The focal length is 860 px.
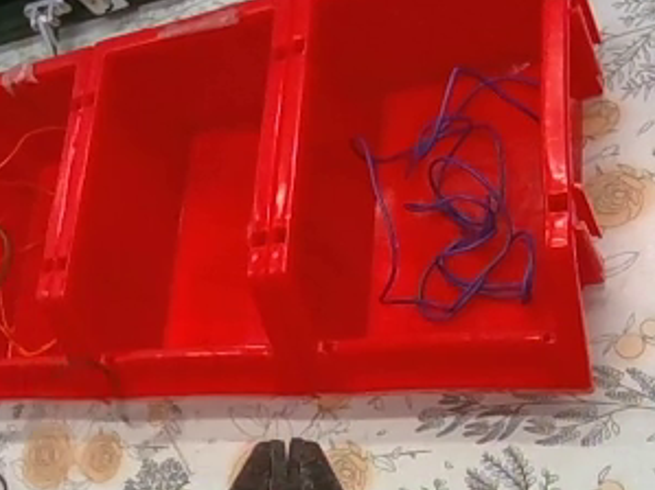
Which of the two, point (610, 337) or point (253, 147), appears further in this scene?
point (253, 147)

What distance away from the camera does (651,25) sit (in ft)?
1.322

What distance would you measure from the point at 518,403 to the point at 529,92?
0.479 feet

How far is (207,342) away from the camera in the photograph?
450 millimetres

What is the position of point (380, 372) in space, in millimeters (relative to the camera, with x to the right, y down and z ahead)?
(22, 54, 360)

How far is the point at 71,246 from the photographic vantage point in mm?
411

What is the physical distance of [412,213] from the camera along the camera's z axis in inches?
16.52

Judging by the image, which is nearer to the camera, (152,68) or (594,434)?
(594,434)

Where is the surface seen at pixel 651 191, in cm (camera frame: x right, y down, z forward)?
(13.7, -2.2, 37.4)

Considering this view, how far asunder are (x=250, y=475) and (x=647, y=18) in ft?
1.149

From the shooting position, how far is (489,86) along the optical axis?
424 mm

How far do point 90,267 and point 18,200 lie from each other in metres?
0.151

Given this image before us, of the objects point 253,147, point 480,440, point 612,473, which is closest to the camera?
point 612,473

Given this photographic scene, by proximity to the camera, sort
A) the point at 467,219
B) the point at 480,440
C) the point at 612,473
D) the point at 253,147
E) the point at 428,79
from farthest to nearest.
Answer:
1. the point at 253,147
2. the point at 428,79
3. the point at 467,219
4. the point at 480,440
5. the point at 612,473

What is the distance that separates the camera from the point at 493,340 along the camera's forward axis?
13.14 inches

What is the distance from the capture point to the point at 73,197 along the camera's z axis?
422 millimetres

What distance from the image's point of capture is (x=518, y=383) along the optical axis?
33.9 cm

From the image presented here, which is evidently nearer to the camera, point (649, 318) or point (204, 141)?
point (649, 318)

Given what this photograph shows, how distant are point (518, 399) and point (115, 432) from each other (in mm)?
222

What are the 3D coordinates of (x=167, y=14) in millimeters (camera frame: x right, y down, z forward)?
(-101, -144, 560)

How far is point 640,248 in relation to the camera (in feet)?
1.203

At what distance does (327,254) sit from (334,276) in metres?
0.010

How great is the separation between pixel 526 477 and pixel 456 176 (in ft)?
0.477
